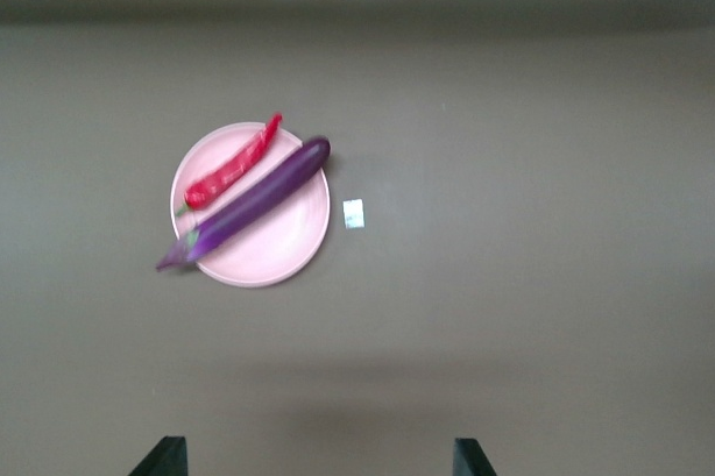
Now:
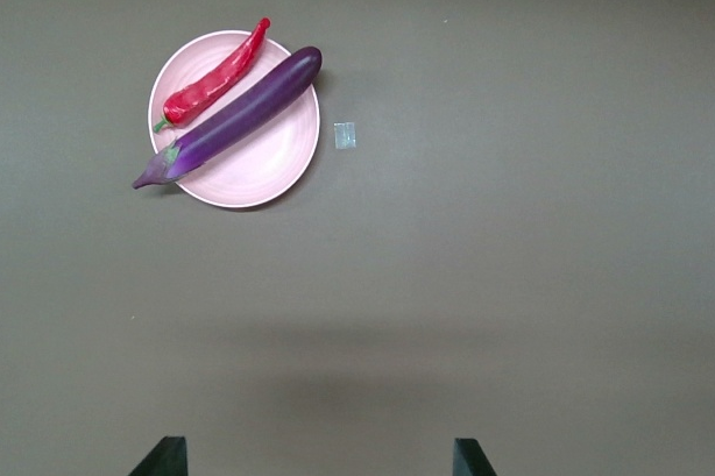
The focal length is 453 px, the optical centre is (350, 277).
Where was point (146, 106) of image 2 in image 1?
[168, 194]
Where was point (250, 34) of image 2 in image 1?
[264, 125]
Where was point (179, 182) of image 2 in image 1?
[199, 261]
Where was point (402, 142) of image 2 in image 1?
[408, 217]
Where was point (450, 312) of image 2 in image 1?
[462, 378]
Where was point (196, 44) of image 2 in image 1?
[213, 136]
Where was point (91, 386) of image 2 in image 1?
[112, 463]
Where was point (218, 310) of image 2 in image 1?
[236, 383]
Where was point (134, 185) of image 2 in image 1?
[156, 267]
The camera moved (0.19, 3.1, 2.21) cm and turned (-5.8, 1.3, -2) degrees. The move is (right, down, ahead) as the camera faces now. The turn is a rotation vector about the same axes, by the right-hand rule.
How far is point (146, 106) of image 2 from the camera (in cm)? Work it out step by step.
In image 1: (168, 194)
Lens distortion: small
Corrected for the turn = (168, 194) rotated by (5.8, -1.3, 2) degrees = (155, 138)
Shift in y = 138 − 106 = 32 px
Pixels from centre = 138 − 277 = -139 px
Depth = (focal length × move down − pixels from centre × move ahead) ÷ shift = (453 × 3.1 − (-139) × 2.21) ÷ 32 = (1404.3 − (-307.19)) ÷ 32 = 1711.49 ÷ 32 = 53.5 cm
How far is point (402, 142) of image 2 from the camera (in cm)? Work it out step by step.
In image 1: (408, 217)
Lens distortion: small
Corrected for the turn = (408, 217) rotated by (5.8, -1.3, 2) degrees = (401, 172)
Shift in y = 172 − 142 = 30 px
Pixels from centre = 172 − 277 = -105 px
Depth = (focal length × move down − pixels from centre × move ahead) ÷ shift = (453 × 3.1 − (-105) × 2.21) ÷ 30 = (1404.3 − (-232.05)) ÷ 30 = 1636.35 ÷ 30 = 54.5 cm
